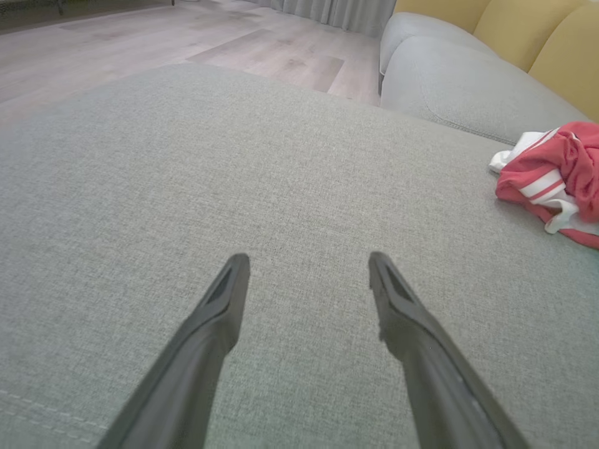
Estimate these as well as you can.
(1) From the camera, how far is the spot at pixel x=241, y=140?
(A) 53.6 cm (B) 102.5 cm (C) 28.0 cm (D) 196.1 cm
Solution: (C)
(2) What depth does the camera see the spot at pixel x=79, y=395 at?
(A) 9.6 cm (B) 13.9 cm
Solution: (B)
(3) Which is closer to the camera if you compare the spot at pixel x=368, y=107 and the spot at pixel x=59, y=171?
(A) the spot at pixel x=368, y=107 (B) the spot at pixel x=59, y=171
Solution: (B)
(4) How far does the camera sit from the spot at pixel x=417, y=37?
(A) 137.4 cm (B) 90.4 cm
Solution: (A)
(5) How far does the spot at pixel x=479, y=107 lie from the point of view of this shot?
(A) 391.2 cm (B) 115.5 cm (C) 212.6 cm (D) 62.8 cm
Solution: (D)
